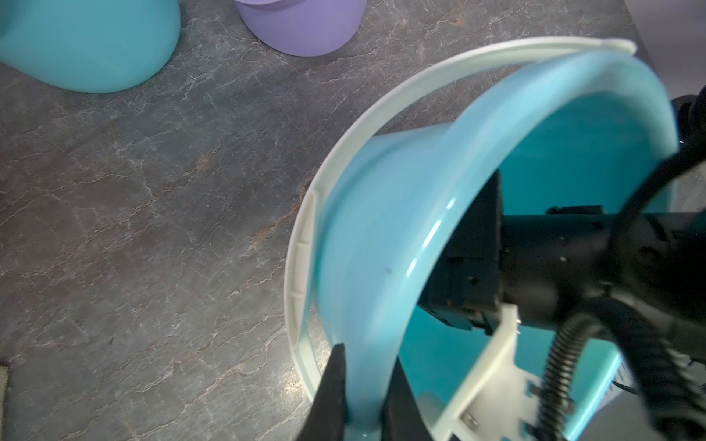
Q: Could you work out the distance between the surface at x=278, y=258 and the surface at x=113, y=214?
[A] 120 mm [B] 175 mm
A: [B] 175 mm
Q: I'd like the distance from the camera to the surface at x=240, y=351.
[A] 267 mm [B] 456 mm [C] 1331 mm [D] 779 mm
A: [A] 267 mm
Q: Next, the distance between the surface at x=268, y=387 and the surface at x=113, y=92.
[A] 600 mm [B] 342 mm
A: [B] 342 mm
